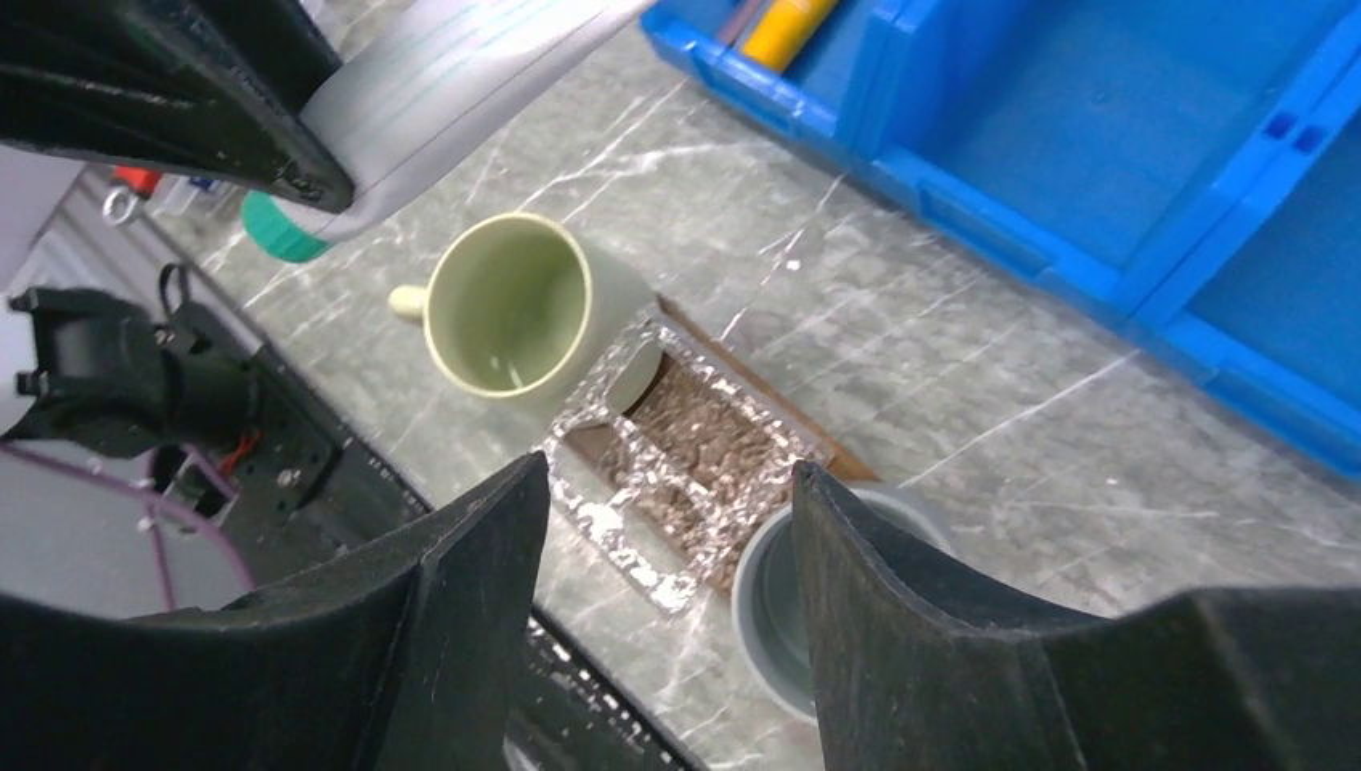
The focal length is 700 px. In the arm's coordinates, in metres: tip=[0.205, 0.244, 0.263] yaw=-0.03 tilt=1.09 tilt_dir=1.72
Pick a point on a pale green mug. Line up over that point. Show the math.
Pale green mug: pixel (522, 309)
Where the gripper would land: (829, 500)
Offset right in the image ≈ -0.166 m
Offset up in the image ≈ 0.109 m
Image right, in the arm's axes = (cos(yaw), sin(yaw)) = (cos(-0.03), sin(-0.03)) = (1.000, -0.030)
Image up, in the arm's axes = (-sin(yaw), cos(yaw)) = (0.030, 1.000)
Move = offset right · image right + offset up · image up = -0.166 · (1.000, -0.030) + 0.109 · (0.030, 1.000) = (-0.163, 0.114) m
New position = tip + move = (0.205, 0.244) + (-0.163, 0.114) = (0.042, 0.358) m
Length of the move = √((-0.163)² + 0.114²) = 0.199 m
Lined up already (within 0.02 m)? 0.199 ≥ 0.02, so no
